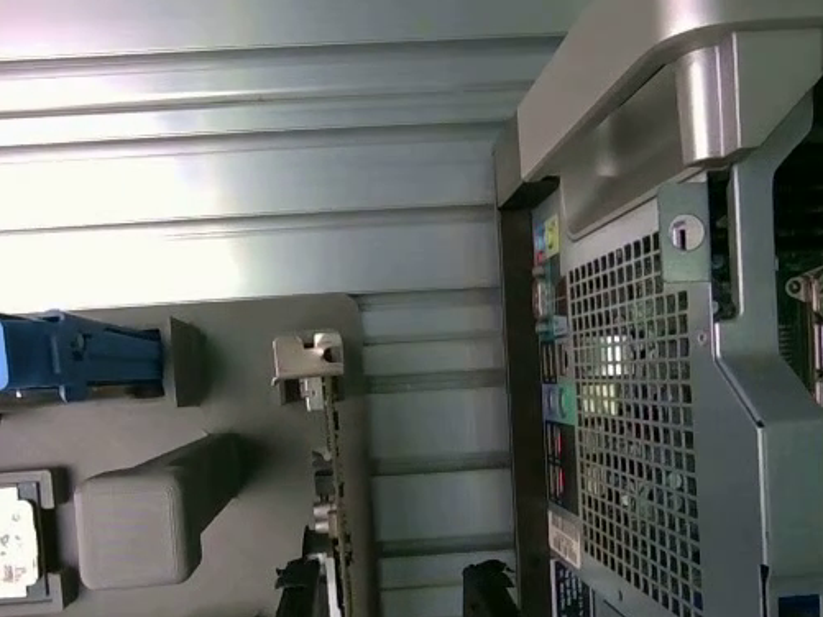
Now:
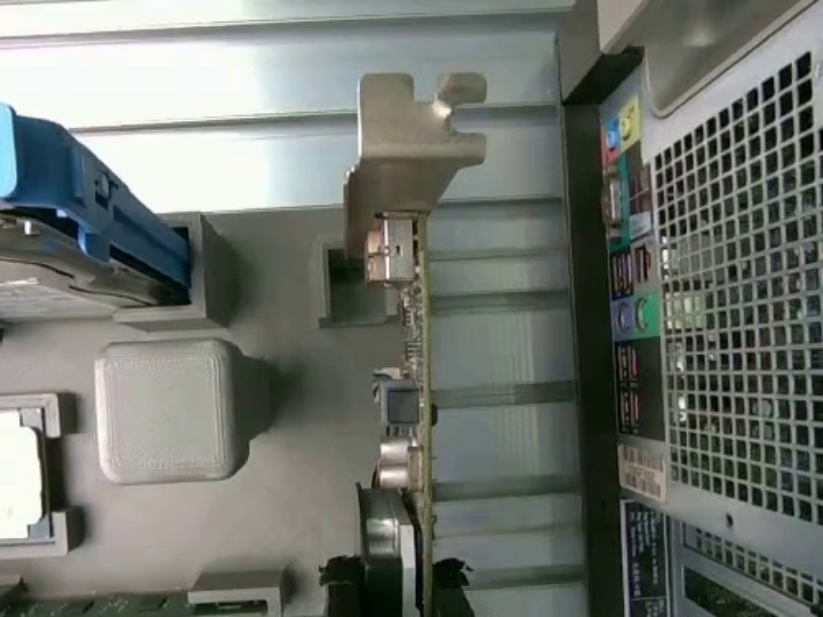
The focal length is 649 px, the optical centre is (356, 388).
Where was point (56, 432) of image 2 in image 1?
[50, 504]
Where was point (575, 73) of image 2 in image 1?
[507, 188]
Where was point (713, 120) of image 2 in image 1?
[605, 258]
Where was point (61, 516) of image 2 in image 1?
[56, 577]
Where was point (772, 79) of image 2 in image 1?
[639, 242]
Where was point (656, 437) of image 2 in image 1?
[573, 511]
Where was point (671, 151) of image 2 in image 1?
[579, 272]
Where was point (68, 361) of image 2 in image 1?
[60, 439]
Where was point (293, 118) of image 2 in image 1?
[259, 218]
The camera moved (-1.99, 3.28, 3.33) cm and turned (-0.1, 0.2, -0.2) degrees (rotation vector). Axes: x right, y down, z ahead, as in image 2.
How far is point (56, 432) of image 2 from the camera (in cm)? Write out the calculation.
In image 1: (50, 504)
Lens distortion: small
With the camera's turn undone = (50, 504) rotated by (0.1, -0.2, 0.2) degrees = (47, 502)
Parallax in y = 502 − 432 = 70 px
Pixels from centre = 502 − 388 = 114 px
Depth = (focal length × move down − pixels from centre × move ahead) ÷ parallax = (649 × 3.28 − 114 × 3.33) ÷ 70 = (2128.72 − 379.62) ÷ 70 = 1749.1 ÷ 70 = 25.0 cm
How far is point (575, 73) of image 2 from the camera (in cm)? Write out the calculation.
In image 1: (507, 188)
Lens distortion: small
With the camera's turn undone = (507, 188) rotated by (0.1, -0.2, 0.2) degrees = (505, 187)
Parallax in y = 187 − 73 = 114 px
Pixels from centre = 187 − 388 = -201 px
Depth = (focal length × move down − pixels from centre × move ahead) ÷ parallax = (649 × 3.28 − (-201) × 3.33) ÷ 114 = (2128.72 − (-669.33)) ÷ 114 = 2798.05 ÷ 114 = 24.5 cm
